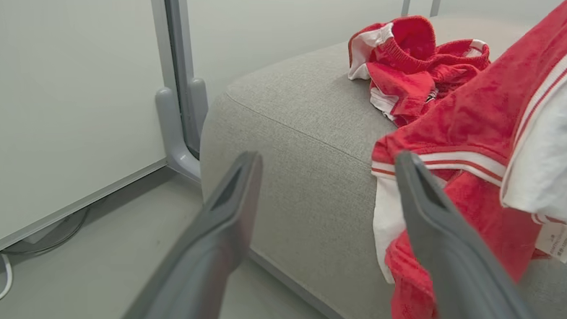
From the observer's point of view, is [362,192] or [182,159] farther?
[182,159]

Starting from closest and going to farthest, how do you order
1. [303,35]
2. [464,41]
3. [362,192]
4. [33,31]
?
1. [362,192]
2. [464,41]
3. [33,31]
4. [303,35]

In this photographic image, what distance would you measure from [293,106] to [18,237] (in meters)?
0.547

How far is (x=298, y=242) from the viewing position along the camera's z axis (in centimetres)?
47.1

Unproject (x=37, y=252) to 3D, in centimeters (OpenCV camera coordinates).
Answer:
(-45.3, 17.2, 73.0)

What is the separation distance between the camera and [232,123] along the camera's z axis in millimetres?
508

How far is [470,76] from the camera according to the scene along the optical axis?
424 millimetres

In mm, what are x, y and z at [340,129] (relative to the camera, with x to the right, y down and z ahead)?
(69, -36, 417)

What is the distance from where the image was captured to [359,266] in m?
0.403

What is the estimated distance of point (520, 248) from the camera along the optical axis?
23.3 centimetres

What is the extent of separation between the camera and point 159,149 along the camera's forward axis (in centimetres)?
82.6

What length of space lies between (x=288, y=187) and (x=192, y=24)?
482 mm

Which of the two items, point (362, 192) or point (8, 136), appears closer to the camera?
point (362, 192)

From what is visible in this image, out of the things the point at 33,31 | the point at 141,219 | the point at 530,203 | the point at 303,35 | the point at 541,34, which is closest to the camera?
the point at 530,203

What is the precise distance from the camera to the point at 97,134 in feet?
2.315

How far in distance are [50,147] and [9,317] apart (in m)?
0.277

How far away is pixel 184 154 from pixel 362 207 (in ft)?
1.876

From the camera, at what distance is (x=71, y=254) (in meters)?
0.730

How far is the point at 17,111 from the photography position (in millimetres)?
593

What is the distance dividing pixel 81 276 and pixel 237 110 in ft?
1.436

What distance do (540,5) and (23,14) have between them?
1392mm

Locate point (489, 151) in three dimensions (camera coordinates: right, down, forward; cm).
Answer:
(15.1, -0.6, 24.0)
